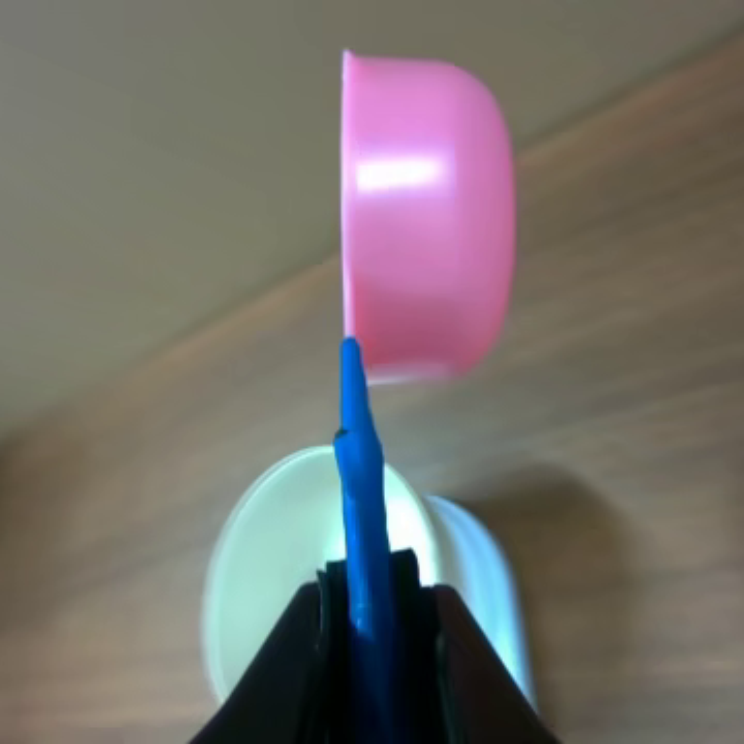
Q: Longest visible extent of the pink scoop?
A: 6.7 centimetres
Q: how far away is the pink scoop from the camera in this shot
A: 13.2 centimetres
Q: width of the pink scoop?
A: 3.6 centimetres
